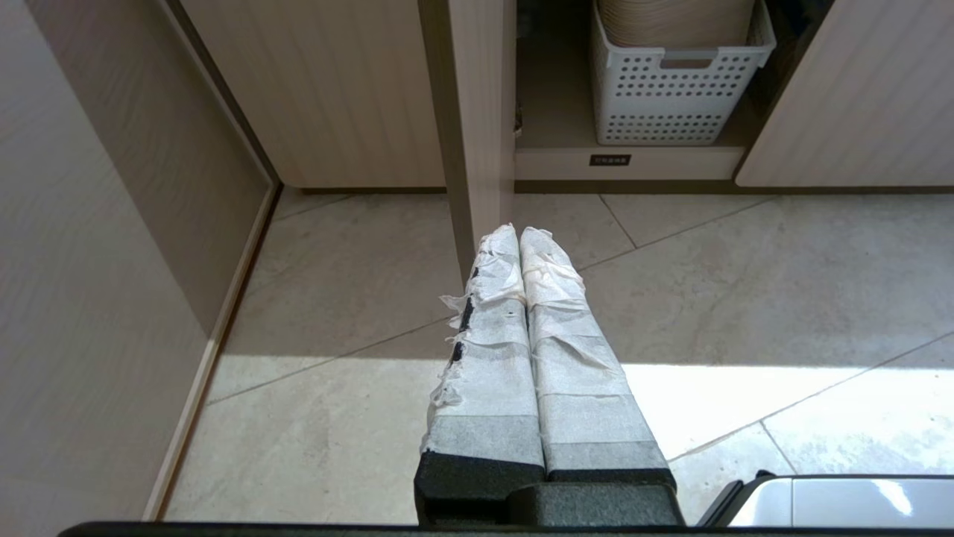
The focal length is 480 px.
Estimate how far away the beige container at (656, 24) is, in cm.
75.1
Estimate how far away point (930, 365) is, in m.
0.715
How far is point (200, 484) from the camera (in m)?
0.678
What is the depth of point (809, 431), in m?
0.677
